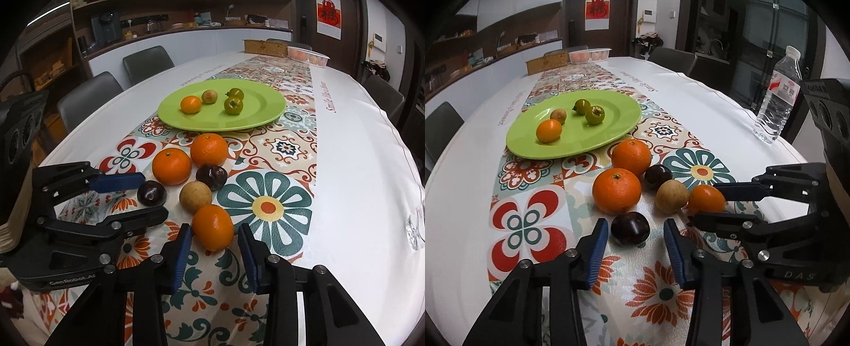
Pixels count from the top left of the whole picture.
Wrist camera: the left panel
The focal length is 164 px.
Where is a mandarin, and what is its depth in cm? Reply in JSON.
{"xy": [213, 231], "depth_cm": 10.6}
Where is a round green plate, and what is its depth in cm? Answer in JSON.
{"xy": [260, 106], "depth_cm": 24.4}
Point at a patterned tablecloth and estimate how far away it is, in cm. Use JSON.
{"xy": [345, 138], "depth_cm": 19.7}
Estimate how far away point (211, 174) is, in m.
0.143
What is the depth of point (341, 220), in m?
0.122
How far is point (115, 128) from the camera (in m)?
0.273
